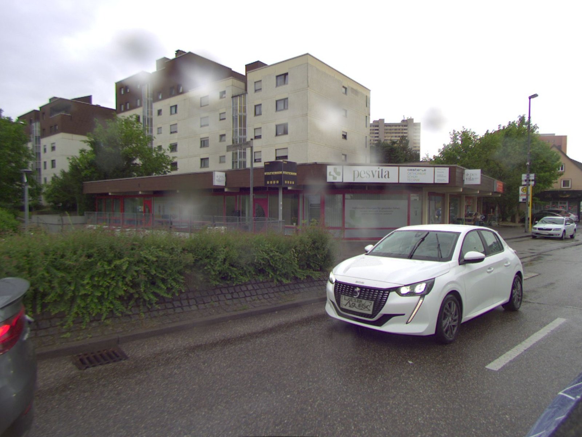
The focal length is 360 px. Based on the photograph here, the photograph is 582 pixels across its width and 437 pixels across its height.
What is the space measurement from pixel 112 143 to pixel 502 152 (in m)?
41.4

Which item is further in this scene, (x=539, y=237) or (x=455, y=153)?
(x=455, y=153)

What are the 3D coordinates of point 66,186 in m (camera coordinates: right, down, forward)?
(-33.86, -4.61, 53.41)

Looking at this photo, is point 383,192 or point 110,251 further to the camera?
point 383,192

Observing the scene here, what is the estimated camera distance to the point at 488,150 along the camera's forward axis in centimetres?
4226

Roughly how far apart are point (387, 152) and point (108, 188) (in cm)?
4798

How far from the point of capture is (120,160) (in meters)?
37.2

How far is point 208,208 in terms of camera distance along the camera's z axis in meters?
25.9

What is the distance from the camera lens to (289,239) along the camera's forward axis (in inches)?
301

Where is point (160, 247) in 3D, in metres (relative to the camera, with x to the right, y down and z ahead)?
(-1.94, 0.42, 5.33)

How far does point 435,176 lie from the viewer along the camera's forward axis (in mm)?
19320

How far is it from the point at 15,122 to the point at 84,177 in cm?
900

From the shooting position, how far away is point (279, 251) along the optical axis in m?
7.11

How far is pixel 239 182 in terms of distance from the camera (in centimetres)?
2198

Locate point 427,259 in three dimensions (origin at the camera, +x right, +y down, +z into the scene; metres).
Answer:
(1.85, 0.53, 4.96)

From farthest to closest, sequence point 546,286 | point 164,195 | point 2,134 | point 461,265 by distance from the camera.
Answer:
point 2,134 > point 164,195 > point 546,286 > point 461,265

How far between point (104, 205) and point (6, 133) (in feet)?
36.0

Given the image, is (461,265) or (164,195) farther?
(164,195)

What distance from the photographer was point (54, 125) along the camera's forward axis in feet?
190

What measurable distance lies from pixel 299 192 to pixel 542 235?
16971mm

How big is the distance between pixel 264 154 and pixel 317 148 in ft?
21.4

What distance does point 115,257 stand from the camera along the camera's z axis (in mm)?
5049

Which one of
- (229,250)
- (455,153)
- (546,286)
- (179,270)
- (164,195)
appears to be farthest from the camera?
(455,153)
